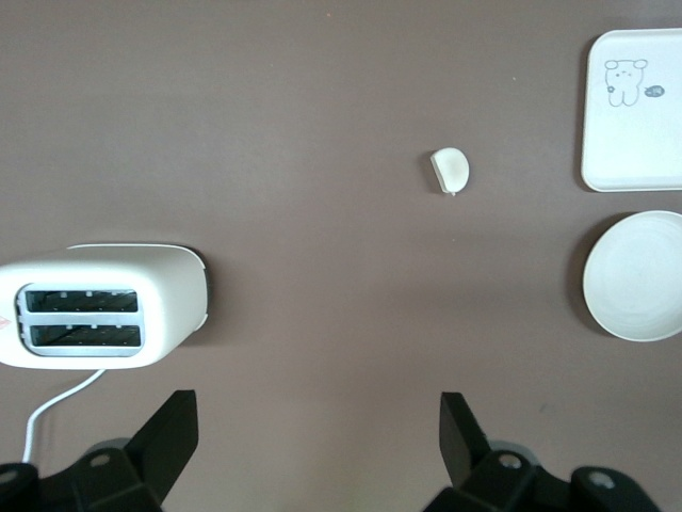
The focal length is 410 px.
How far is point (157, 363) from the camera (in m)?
0.650
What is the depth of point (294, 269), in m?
0.628
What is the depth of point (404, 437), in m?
0.673
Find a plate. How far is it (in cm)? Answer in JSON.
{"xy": [633, 267], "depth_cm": 63.3}
